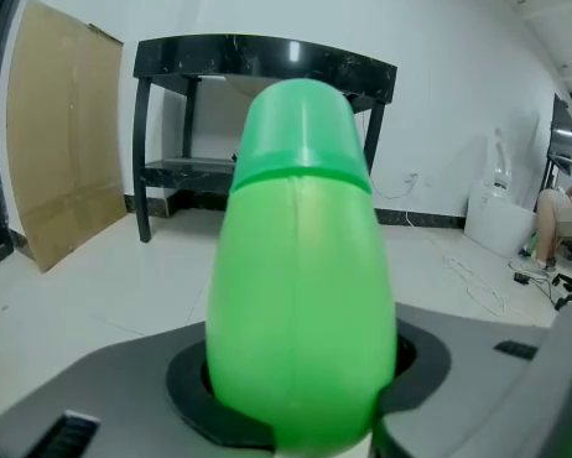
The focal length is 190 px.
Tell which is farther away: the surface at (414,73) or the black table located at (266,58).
Probably the surface at (414,73).
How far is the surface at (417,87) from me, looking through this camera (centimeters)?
Around 84.8 centimeters.
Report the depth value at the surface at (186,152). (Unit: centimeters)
Approximately 101.6 centimeters.
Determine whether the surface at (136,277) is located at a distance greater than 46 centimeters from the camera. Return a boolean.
true
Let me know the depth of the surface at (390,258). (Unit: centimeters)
The camera is 90.6 centimeters from the surface at (390,258).
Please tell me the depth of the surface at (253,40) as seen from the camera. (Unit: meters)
About 0.431 meters from the camera.
